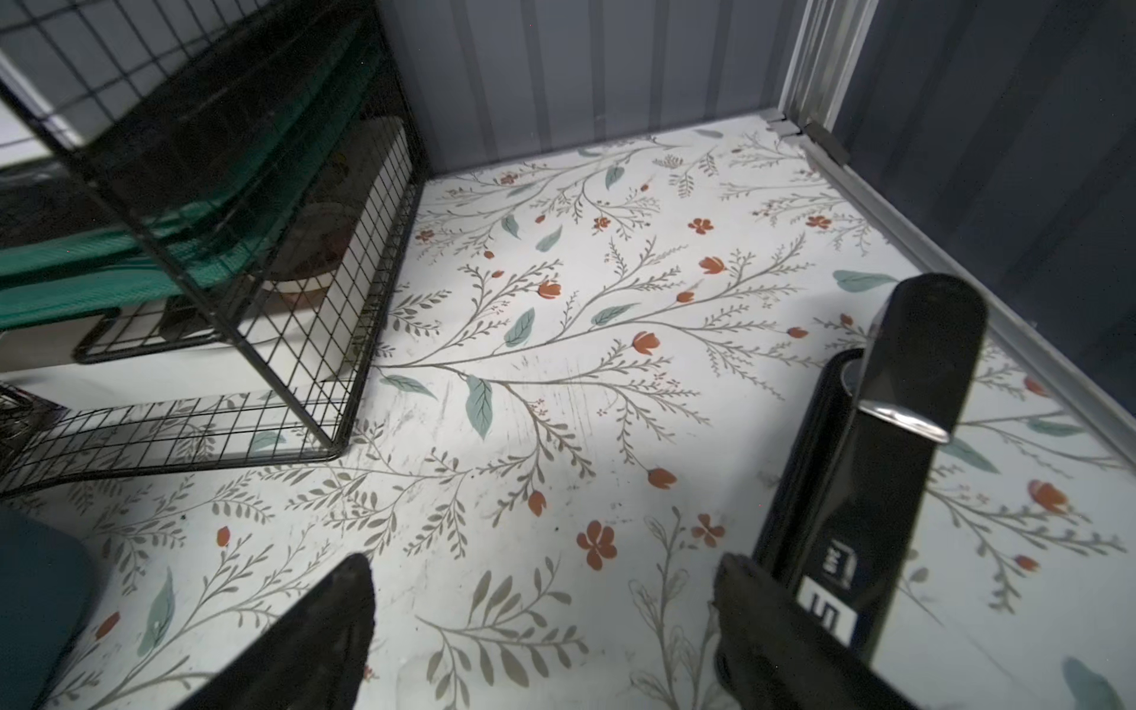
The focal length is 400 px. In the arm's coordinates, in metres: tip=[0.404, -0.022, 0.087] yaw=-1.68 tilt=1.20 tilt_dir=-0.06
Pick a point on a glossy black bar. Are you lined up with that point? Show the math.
Glossy black bar: pixel (879, 442)
Going straight down, the gripper lands at: (579, 635)
Offset right in the picture ≈ 0.106 m
Offset up in the picture ≈ 0.042 m
Picture right, in the arm's axes = (cos(yaw), sin(yaw)) = (cos(-1.68), sin(-1.68)) = (-0.109, -0.994)
Picture up, in the arm's axes = (-sin(yaw), cos(yaw)) = (0.994, -0.109)
Move = offset right × picture right + offset up × picture up = 0.106 × (-0.109, -0.994) + 0.042 × (0.994, -0.109) = (0.030, -0.110) m
Goal = tip + move = (0.404, -0.022) + (0.030, -0.110) = (0.434, -0.132) m
Length of the move = √(0.030² + (-0.110)²) = 0.114 m
Lined up (within 0.02 m)? 0.114 ≥ 0.02, so no
